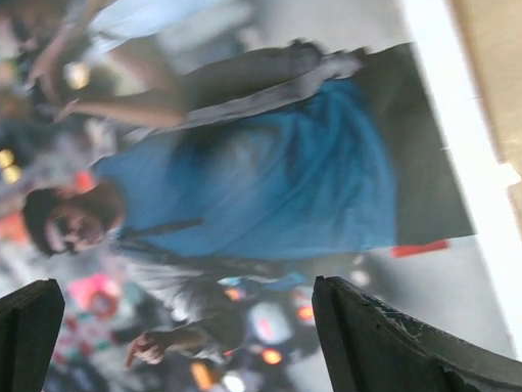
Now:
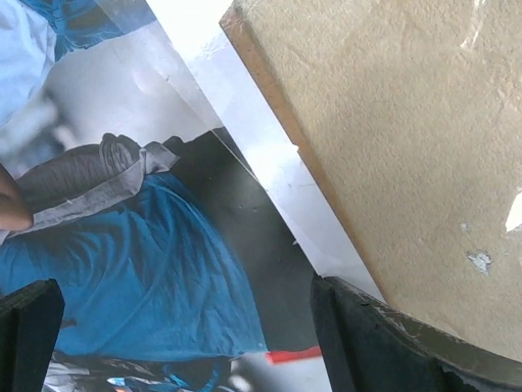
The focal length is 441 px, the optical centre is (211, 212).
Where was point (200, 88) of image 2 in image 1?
[398, 7]
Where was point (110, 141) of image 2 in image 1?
[295, 47]
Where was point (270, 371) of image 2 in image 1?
[392, 263]
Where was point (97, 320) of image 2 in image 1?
[227, 220]
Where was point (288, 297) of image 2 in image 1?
[426, 196]
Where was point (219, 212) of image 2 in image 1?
[386, 118]
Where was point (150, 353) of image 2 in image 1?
[275, 251]
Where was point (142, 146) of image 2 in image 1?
[326, 54]
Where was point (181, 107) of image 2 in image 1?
[380, 20]
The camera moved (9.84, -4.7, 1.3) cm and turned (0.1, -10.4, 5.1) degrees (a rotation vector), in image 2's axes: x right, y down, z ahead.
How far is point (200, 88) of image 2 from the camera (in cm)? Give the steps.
Same point in image 1: (398, 7)
Lens distortion: small
Corrected for the turn = (398, 7) rotated by (-0.1, 10.4, -5.1) degrees = (479, -33)
Disparity in x = 479 − 200 = 279 px
Pixels from centre = 479 − 211 = 268 px
Depth = (focal length × move right − pixels from centre × move ahead) ÷ disparity = (441 × 9.84 − 268 × 1.3) ÷ 279 = (4339.44 − 348.4) ÷ 279 = 3991.04 ÷ 279 = 14.3 cm
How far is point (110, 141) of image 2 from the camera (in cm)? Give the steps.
Same point in image 1: (295, 47)
Lens distortion: small
Corrected for the turn = (295, 47) rotated by (-0.1, 10.4, -5.1) degrees = (366, 29)
Disparity in x = 366 − 110 = 256 px
Pixels from centre = 366 − 211 = 155 px
Depth = (focal length × move right − pixels from centre × move ahead) ÷ disparity = (441 × 9.84 − 155 × 1.3) ÷ 256 = (4339.44 − 201.5) ÷ 256 = 4137.94 ÷ 256 = 16.2 cm
